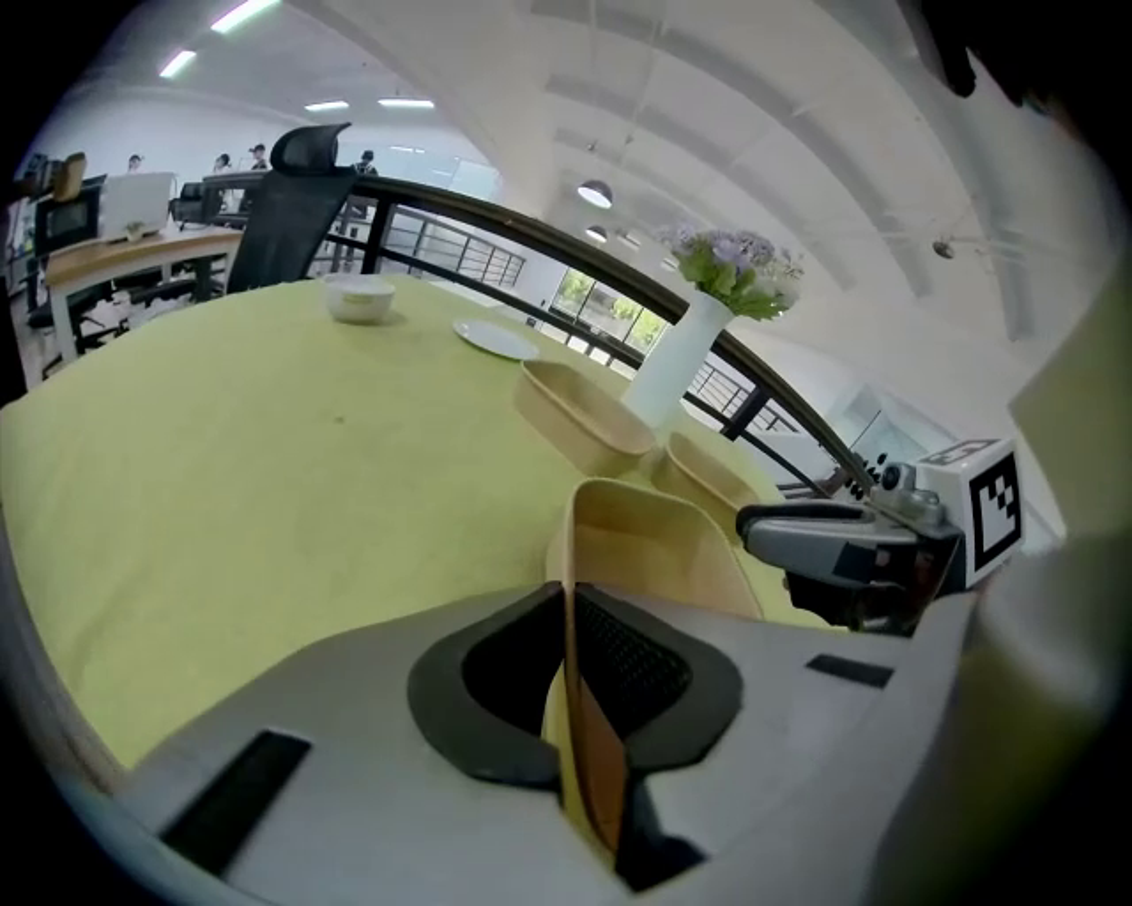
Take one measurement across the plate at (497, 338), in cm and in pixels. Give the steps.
Physical size ≈ 14.5 cm
Edges: (455, 323), (536, 356)
Apparent size = √((536 - 455)² + (356 - 323)²) = 87 px
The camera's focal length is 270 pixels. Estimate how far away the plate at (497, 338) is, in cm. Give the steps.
Depth = focal length · physical size / apparent size = 270 · 14.5 / 87 = 45.0 cm
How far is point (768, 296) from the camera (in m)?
0.296
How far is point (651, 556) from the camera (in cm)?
16.6
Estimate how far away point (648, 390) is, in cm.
43.9
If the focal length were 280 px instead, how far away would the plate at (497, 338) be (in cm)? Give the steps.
Depth = focal length · physical size / apparent size = 280 · 14.5 / 87 = 46.7 cm
